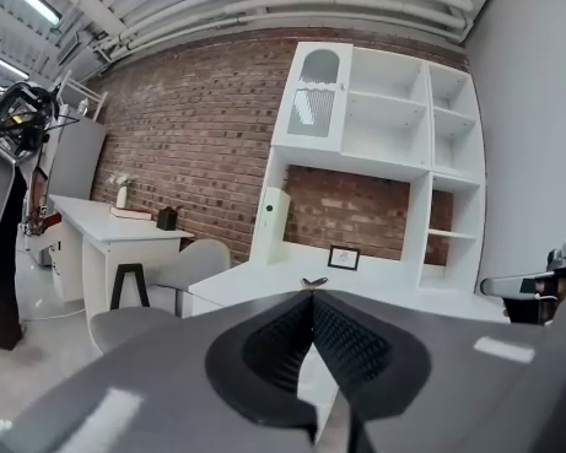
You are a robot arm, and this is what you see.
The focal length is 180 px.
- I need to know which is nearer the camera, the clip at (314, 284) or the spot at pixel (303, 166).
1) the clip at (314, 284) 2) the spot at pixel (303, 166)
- 1)
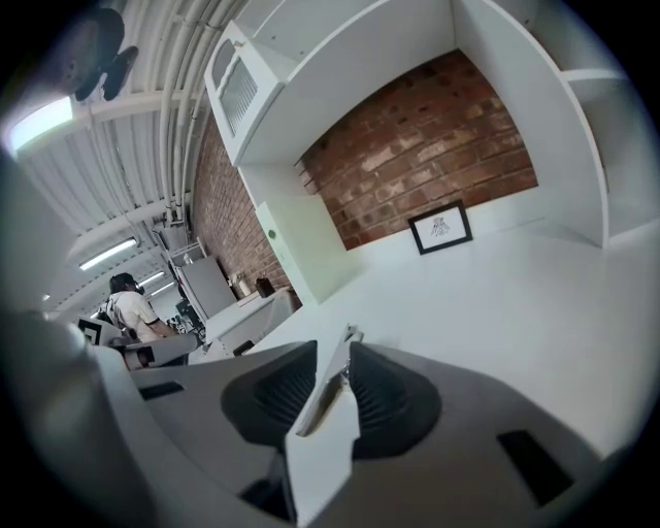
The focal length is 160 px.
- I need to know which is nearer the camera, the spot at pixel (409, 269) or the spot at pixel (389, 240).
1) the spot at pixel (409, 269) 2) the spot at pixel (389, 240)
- 1)
